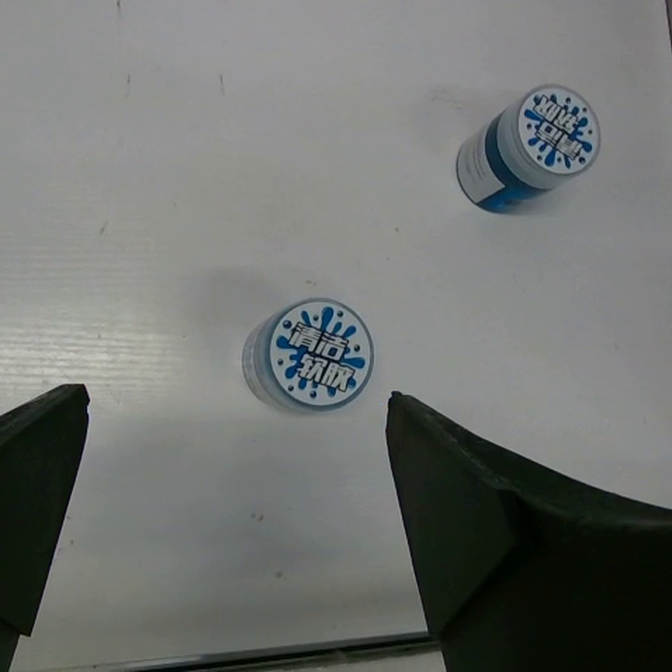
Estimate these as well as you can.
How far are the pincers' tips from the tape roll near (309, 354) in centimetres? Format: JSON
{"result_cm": 16.0}
